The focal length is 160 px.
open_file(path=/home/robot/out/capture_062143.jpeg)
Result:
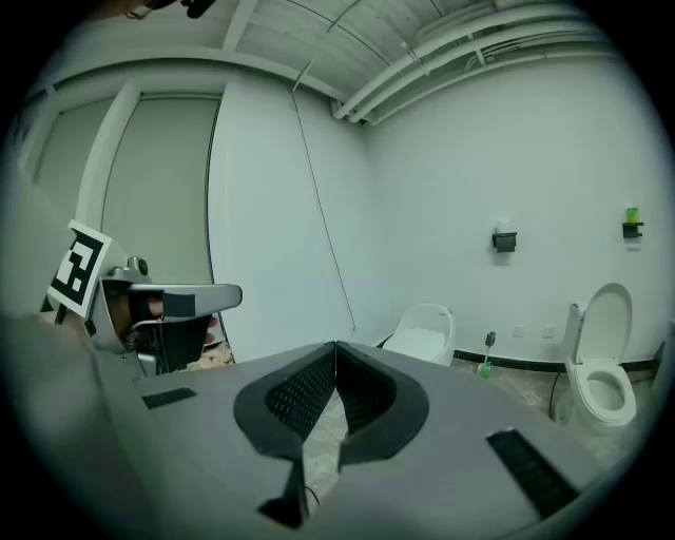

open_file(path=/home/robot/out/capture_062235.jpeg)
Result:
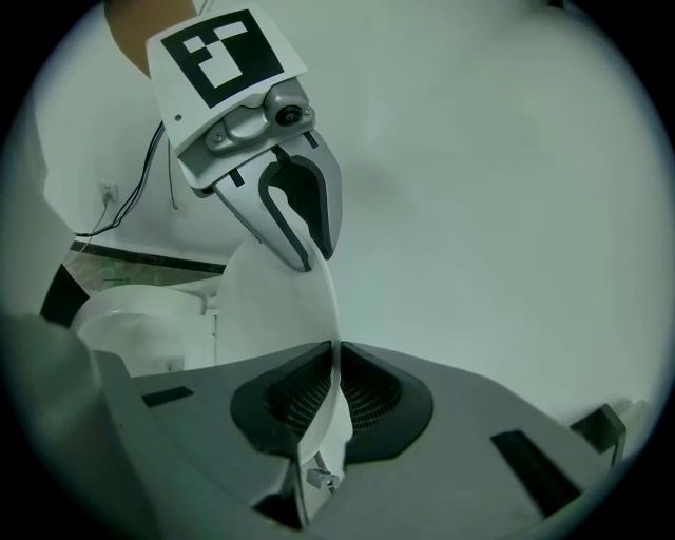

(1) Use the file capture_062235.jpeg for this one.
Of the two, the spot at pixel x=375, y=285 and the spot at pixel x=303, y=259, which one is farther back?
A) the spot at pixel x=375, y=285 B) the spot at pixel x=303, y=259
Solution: A
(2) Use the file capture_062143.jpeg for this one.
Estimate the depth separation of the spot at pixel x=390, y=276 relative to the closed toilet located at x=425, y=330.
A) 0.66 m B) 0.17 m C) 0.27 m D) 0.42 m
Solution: A
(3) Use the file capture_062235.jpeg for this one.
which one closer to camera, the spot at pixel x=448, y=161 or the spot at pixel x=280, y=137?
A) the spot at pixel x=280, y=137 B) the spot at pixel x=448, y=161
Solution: A
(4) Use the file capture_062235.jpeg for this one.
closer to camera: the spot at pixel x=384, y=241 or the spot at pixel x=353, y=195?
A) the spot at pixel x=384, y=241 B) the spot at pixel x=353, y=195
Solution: A
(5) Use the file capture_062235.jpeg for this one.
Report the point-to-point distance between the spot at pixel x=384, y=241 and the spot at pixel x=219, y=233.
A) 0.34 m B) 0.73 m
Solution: B
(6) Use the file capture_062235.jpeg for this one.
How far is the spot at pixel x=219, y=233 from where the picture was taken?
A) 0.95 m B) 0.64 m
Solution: B
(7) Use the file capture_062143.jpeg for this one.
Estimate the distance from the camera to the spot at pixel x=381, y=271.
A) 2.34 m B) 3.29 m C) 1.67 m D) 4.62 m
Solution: C
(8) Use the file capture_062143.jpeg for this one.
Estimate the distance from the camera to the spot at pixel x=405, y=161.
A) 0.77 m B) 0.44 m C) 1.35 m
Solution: C
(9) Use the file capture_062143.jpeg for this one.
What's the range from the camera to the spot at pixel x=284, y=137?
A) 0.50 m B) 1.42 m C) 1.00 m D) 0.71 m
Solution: C
